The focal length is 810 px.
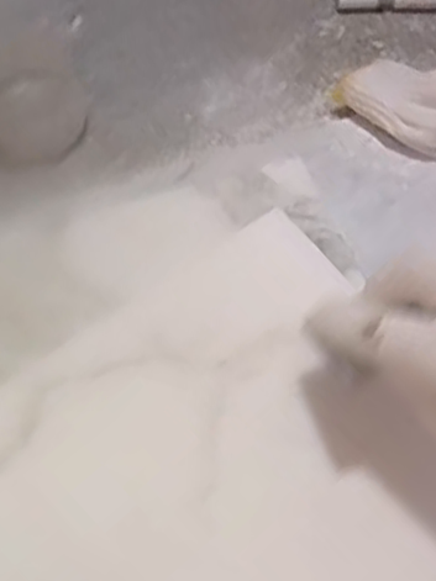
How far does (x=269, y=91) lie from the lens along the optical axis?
1.970ft

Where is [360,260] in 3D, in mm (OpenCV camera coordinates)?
(77, -14, 449)

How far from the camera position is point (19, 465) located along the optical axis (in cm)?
37.2

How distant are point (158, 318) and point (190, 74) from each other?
256 mm

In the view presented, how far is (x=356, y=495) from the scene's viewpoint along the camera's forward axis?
369mm

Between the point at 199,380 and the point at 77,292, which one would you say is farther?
the point at 77,292

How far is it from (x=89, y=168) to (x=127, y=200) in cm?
5.5

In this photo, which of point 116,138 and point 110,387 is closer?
point 110,387

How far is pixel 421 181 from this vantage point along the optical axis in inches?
20.73

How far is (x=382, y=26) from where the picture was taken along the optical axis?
637 mm

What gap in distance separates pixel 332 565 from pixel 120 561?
9.9 cm

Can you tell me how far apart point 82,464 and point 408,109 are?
1.034 ft

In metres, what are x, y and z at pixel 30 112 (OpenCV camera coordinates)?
(-0.121, -0.111, 0.551)

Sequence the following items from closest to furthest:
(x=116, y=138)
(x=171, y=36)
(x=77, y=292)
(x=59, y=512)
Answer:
(x=59, y=512), (x=77, y=292), (x=116, y=138), (x=171, y=36)

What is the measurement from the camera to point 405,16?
2.098ft

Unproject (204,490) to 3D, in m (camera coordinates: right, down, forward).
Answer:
(-0.006, 0.095, 0.373)

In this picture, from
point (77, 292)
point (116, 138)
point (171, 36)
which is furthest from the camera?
point (171, 36)

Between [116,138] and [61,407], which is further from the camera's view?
[116,138]

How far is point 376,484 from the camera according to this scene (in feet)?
1.21

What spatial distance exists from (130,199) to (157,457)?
185 mm

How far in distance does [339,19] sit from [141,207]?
0.827 ft

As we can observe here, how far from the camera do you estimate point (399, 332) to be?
1.047 feet

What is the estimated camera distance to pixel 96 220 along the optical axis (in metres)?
0.50
